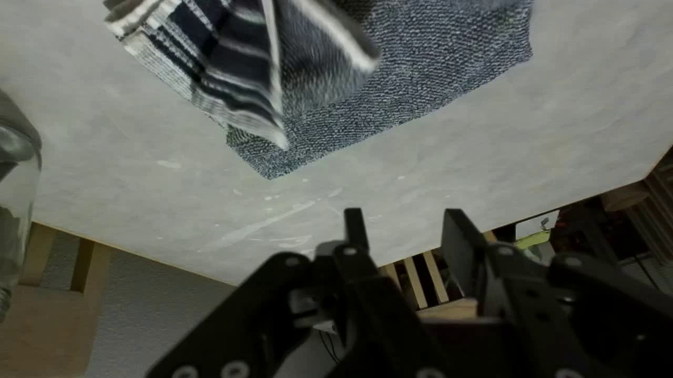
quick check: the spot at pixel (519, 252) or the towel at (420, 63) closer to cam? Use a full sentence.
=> Comparing the spot at pixel (519, 252) and the towel at (420, 63), the smaller distance from the camera belongs to the spot at pixel (519, 252).
